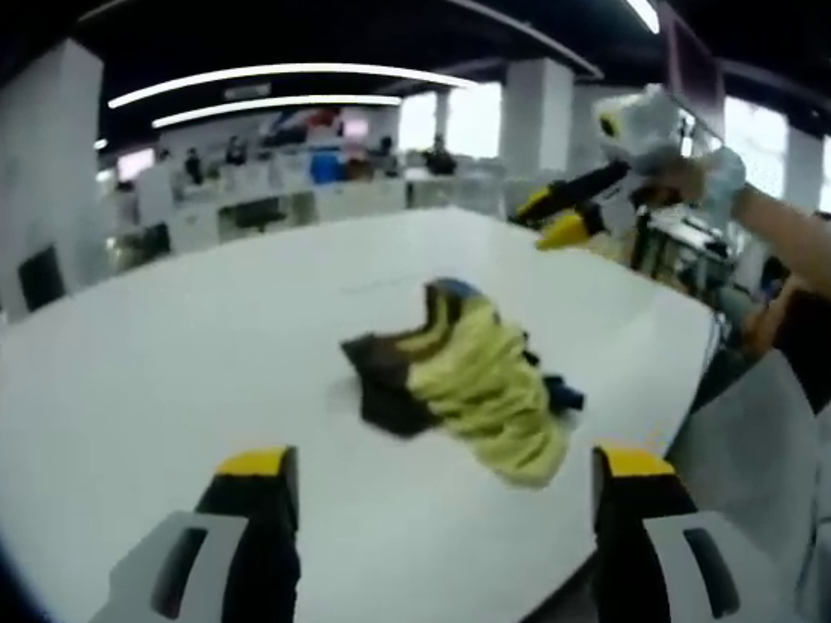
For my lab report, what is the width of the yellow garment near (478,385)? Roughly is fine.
The estimated width of the yellow garment near (478,385) is 104 mm.
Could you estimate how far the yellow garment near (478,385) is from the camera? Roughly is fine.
From where the picture was taken, the yellow garment near (478,385) is about 334 mm away.
